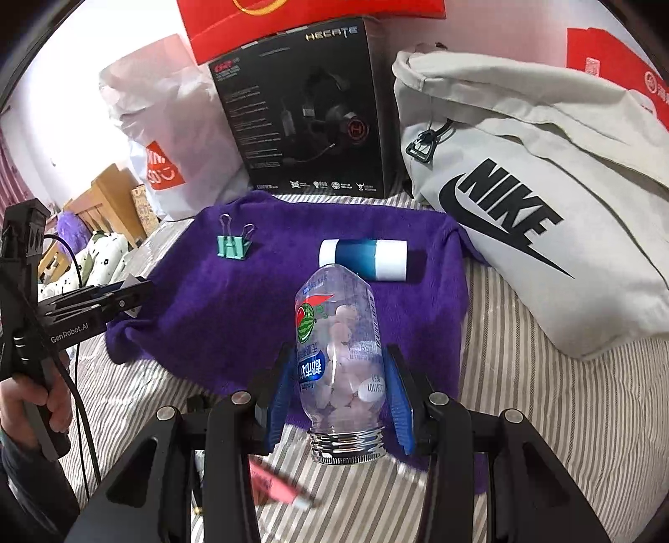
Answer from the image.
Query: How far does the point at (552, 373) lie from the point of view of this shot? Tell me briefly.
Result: Depth: 14.9 centimeters.
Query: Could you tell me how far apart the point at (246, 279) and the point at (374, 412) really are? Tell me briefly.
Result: Looks like 21.1 centimeters.
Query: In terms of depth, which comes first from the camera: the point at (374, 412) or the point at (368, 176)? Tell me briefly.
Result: The point at (374, 412).
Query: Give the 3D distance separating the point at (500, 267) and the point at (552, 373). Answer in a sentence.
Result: It comes to 10.5 centimeters.
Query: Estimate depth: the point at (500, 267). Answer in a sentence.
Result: That's 19.1 centimeters.
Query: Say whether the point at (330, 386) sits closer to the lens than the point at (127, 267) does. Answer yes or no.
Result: yes
